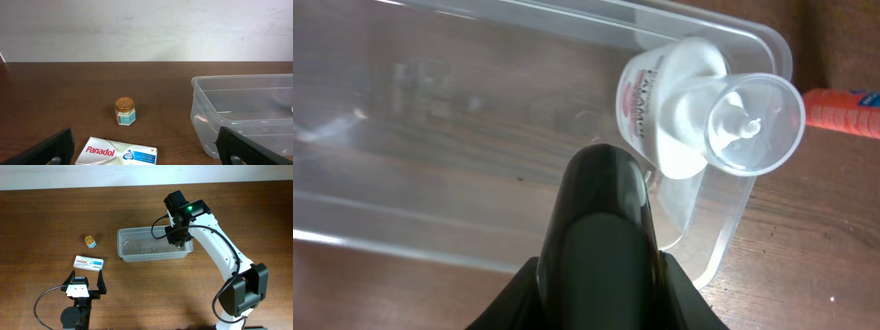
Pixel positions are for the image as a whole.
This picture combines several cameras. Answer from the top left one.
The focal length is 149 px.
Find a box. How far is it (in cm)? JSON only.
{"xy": [116, 153], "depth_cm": 23.6}
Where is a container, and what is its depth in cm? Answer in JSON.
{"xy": [242, 82], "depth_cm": 32.6}
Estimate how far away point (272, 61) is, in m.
0.648
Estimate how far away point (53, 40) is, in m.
0.579
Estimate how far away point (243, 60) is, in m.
0.642
